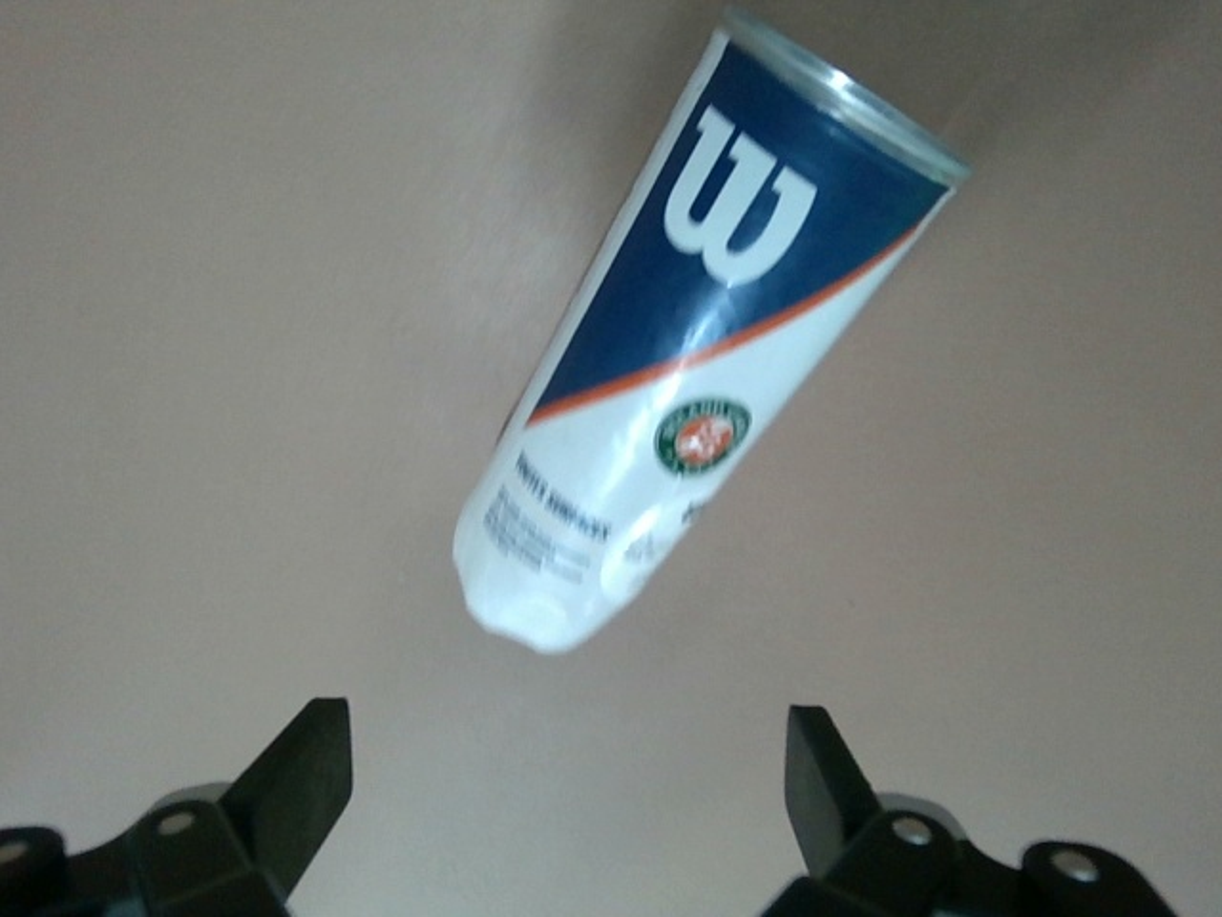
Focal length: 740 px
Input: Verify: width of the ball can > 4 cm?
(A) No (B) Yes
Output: B
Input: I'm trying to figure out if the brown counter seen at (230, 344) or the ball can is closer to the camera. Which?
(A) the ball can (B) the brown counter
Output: A
